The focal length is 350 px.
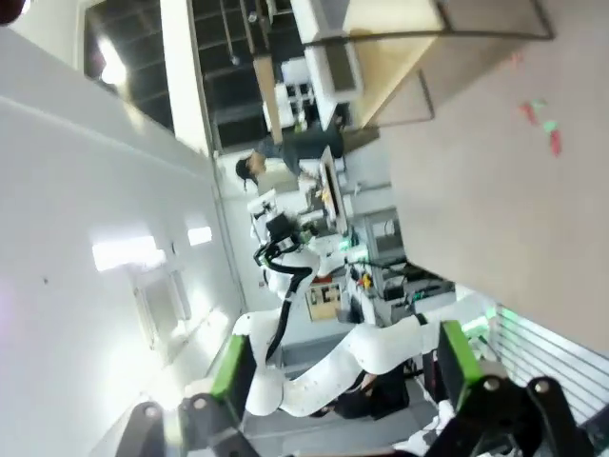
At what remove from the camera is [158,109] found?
5.186 meters

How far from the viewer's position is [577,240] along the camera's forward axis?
32.2 cm

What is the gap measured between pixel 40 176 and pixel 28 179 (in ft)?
0.461

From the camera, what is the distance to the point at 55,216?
1.890 metres

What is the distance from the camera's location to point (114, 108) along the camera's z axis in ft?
9.836

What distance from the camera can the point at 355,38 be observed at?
0.957 ft

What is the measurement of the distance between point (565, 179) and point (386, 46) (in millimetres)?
281

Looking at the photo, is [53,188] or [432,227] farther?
[53,188]

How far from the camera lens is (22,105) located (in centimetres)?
160.2

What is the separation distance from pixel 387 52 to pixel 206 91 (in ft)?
18.603

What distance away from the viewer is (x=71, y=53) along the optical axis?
154.61 inches

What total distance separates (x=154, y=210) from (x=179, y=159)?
1.250m

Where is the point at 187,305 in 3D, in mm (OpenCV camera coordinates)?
(-1212, 732, 3656)

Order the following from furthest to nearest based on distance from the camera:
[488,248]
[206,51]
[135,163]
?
[206,51]
[135,163]
[488,248]

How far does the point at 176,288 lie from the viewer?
3463 millimetres

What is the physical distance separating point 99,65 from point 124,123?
9.323ft

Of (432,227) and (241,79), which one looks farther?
(241,79)

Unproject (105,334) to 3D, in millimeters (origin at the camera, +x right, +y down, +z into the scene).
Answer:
(-1358, 676, 2125)

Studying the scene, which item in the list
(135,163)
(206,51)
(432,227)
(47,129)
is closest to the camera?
(432,227)

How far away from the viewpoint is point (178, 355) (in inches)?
120.93

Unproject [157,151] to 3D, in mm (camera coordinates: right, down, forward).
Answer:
(-1675, -1039, 3829)

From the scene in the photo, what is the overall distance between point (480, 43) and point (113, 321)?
265.7cm

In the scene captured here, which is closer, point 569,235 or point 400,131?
point 569,235
